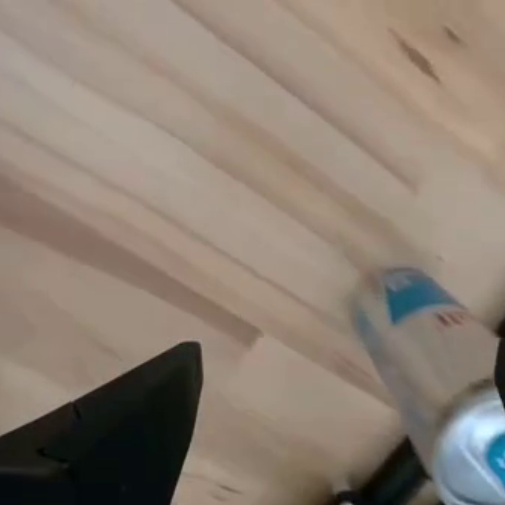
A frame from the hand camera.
How far do I shift left or right to line up with the can (cm)?
Answer:
right: 3.8 cm
Would the can remain out ahead of the end effector after it moves 11 cm forward?
Answer:
nope
